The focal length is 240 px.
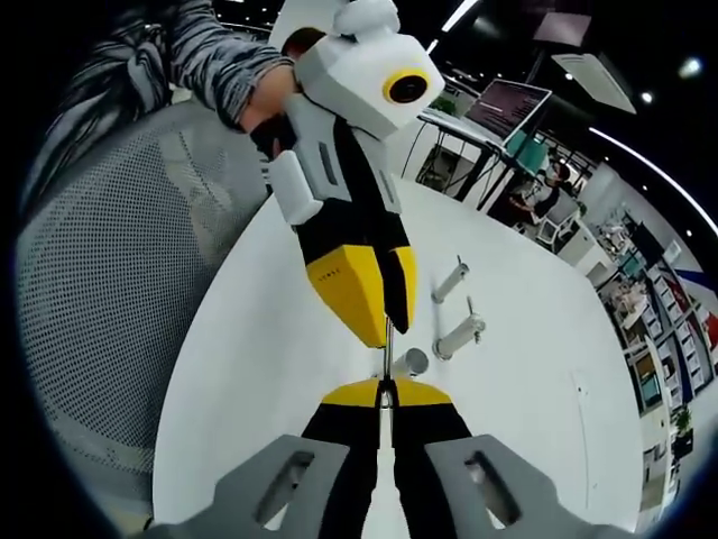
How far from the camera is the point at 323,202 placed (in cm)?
9.5

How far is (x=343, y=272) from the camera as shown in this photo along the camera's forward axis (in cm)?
9.8

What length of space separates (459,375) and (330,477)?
0.23m

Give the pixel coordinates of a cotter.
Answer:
(387, 350)

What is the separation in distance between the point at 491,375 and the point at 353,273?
0.809ft

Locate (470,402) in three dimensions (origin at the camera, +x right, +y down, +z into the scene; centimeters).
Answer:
(10.4, 13.7, 21.4)

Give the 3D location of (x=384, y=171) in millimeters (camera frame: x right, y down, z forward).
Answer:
(7, -69, 149)

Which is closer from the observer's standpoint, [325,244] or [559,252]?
[325,244]

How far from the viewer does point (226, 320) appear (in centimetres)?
18.4

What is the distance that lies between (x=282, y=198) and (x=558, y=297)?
2.066ft

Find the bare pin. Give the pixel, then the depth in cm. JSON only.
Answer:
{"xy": [410, 362], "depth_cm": 15.3}

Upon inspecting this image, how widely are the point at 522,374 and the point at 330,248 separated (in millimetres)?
315

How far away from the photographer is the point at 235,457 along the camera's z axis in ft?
0.37

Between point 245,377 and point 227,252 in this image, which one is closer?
point 245,377

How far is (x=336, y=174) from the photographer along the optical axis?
10.4 cm

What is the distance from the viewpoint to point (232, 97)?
105 millimetres

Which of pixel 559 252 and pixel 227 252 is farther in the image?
pixel 559 252

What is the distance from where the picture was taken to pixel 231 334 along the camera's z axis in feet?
0.59

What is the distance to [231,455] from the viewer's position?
11.4 centimetres
